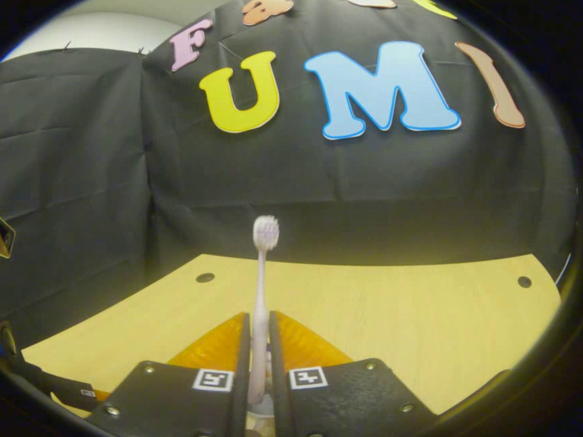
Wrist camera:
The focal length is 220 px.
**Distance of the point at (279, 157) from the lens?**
Depth: 62.4 centimetres.

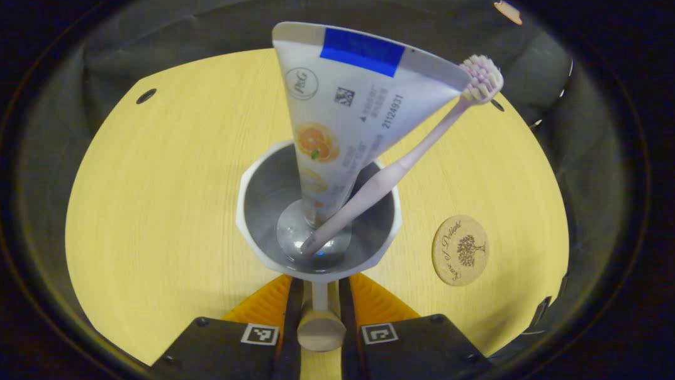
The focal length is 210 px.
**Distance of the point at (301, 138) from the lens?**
Depth: 7.3 centimetres.

